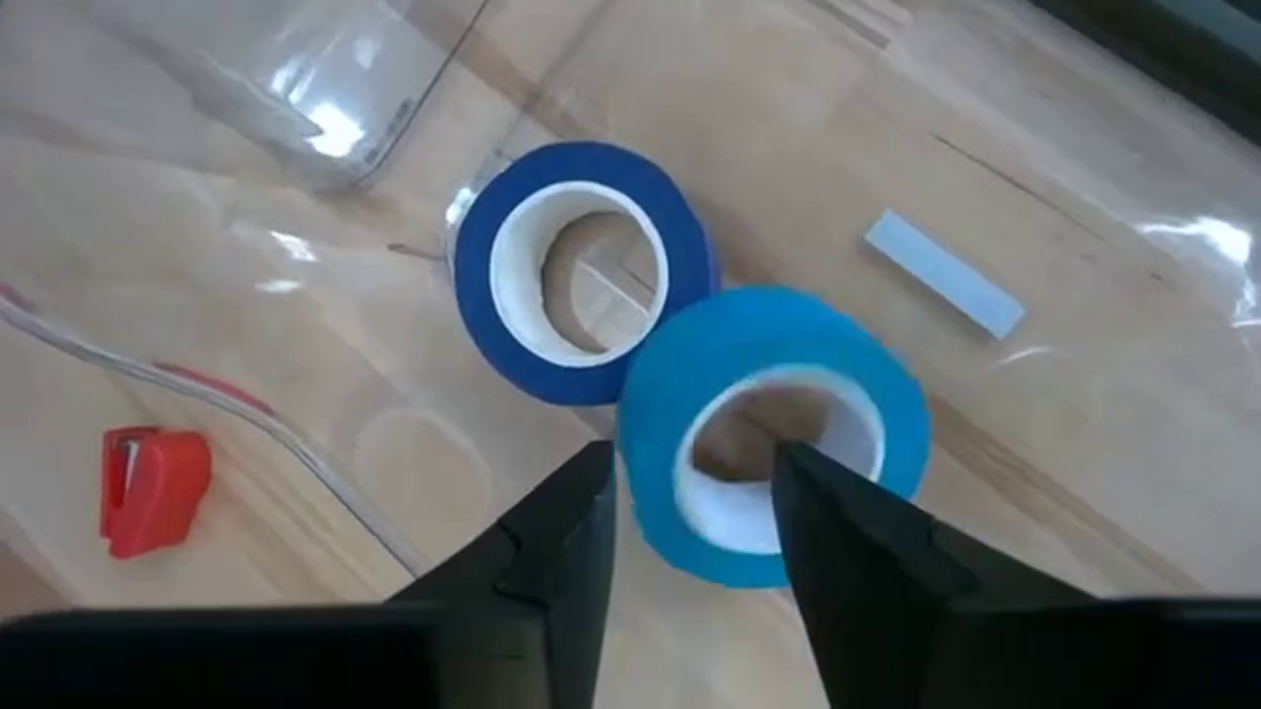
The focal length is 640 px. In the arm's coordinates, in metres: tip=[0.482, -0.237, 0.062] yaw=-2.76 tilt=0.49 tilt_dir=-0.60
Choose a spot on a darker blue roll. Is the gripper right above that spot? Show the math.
Darker blue roll: at (576, 270)
Where the gripper would land: (746, 440)
Gap right in the image ~ -0.046 m
Gap up in the image ~ 0.046 m
Image right, in the arm's axes = (cos(yaw), sin(yaw)) = (cos(-2.76), sin(-2.76)) = (-0.928, -0.372)
Image up, in the arm's axes = (-sin(yaw), cos(yaw)) = (0.372, -0.928)
Move = gap right * image right + gap up * image up = -0.046 * (-0.928, -0.372) + 0.046 * (0.372, -0.928) = (0.060, -0.026) m
Goal = tip + move = (0.482, -0.237) + (0.060, -0.026) = (0.542, -0.263) m
Length of the move = sqrt(0.060**2 + (-0.026)**2) = 0.065 m
Lined up (within 0.02 m)? 0.065 >= 0.02, so no
